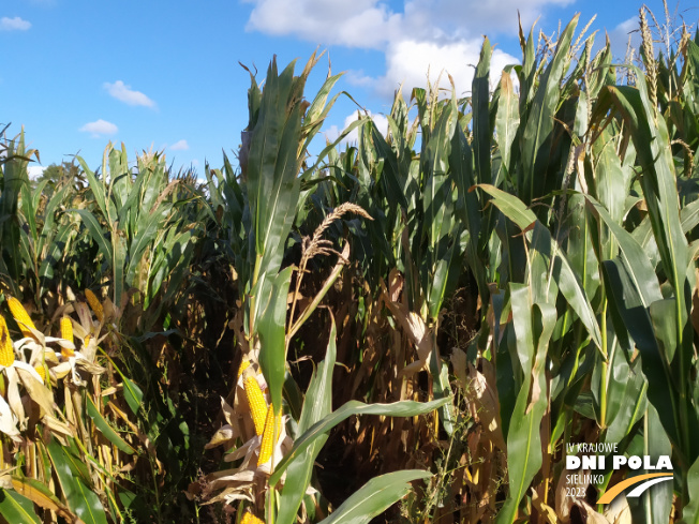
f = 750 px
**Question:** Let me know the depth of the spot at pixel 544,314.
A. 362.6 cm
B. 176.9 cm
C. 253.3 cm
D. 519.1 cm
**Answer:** B

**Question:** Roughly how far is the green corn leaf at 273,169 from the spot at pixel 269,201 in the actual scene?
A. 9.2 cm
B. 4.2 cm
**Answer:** A

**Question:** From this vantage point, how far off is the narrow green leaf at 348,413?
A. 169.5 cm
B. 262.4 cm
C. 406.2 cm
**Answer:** A

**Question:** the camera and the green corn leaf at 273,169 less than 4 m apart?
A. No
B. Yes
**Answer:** B

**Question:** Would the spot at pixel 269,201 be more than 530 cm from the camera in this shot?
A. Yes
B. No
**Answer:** B

